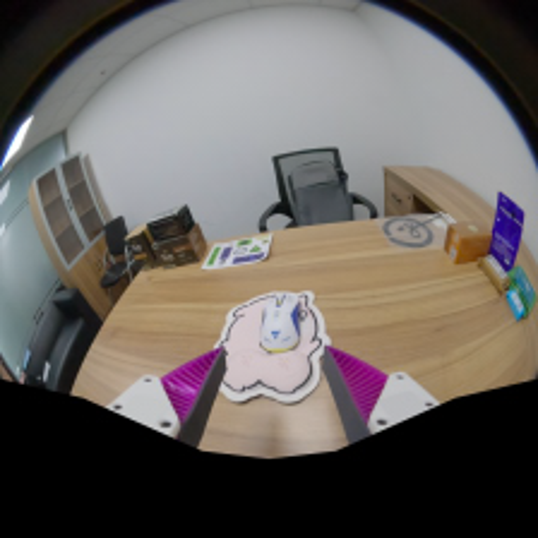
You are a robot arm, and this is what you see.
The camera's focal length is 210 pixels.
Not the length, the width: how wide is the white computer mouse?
Something like 58mm.
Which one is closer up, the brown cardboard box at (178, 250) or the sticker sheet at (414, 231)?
The nearer one is the sticker sheet.
